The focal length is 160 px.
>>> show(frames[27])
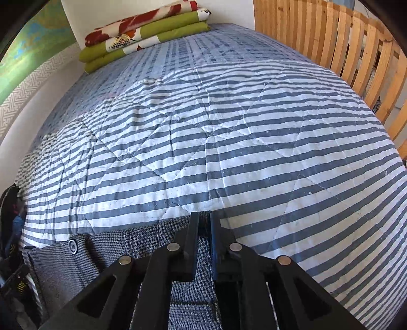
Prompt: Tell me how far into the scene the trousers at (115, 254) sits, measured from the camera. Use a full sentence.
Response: From the lens, the trousers at (115, 254) is about 0.122 m away.

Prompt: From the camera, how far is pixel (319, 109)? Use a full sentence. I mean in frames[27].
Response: The z-distance from the camera to pixel (319, 109) is 0.191 m.

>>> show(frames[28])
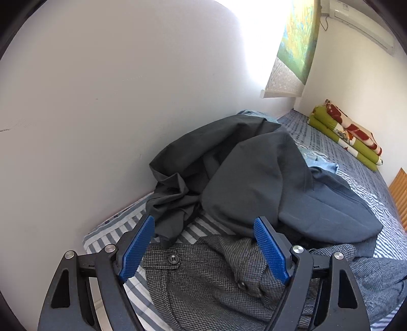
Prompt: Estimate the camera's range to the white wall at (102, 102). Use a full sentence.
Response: The range from the camera to the white wall at (102, 102) is 0.159 m.

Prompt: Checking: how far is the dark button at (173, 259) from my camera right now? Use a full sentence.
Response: In this image, the depth of the dark button at (173, 259) is roughly 0.192 m.

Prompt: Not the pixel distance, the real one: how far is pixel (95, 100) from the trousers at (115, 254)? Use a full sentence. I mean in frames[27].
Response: In the real scene, pixel (95, 100) and the trousers at (115, 254) are separated by 0.463 m, point to point.

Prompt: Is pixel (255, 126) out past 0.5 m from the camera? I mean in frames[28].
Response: no

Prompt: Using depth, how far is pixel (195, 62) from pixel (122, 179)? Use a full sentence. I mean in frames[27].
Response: Going straight from pixel (195, 62) to pixel (122, 179) covers 0.358 m.

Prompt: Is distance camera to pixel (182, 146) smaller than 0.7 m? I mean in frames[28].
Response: yes

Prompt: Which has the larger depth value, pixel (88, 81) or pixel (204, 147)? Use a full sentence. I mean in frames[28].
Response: Seen from the camera, of pixel (88, 81) and pixel (204, 147) the further one is pixel (204, 147).

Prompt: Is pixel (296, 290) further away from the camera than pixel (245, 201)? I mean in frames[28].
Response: no

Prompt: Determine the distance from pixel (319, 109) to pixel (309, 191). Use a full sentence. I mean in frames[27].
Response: distance from pixel (319, 109) to pixel (309, 191) is roughly 0.157 m

